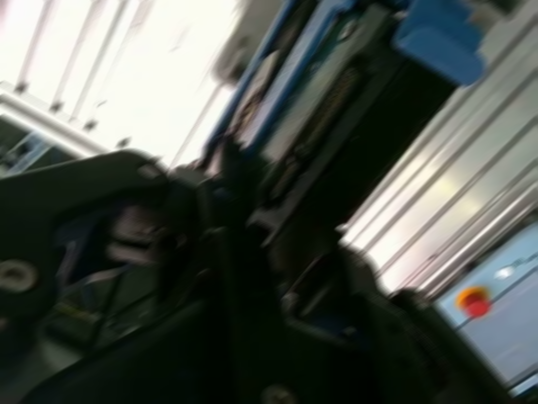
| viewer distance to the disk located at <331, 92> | 11.5 cm |
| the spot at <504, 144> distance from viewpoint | 50.4 cm |
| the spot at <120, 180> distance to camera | 10.0 cm |
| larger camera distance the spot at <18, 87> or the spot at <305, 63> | The spot at <18, 87> |
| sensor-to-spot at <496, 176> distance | 52.3 cm |
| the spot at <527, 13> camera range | 43.7 cm |
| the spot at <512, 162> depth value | 51.5 cm |
